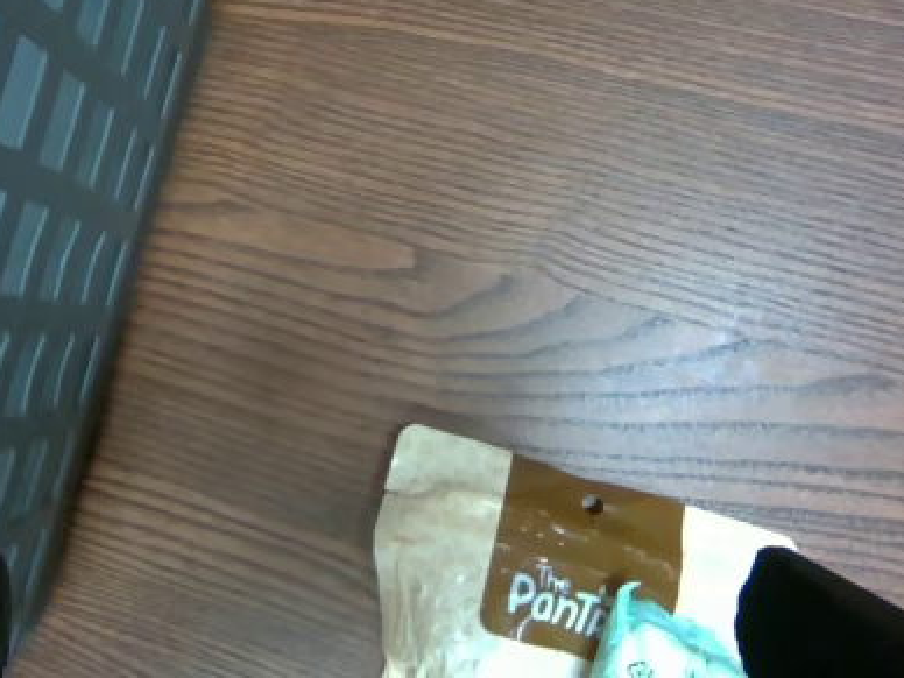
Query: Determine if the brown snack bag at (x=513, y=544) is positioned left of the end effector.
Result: No.
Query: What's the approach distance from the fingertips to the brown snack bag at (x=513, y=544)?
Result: 139 mm.
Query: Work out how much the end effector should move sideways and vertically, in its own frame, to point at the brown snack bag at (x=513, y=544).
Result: 55 mm to the right, then 123 mm down.
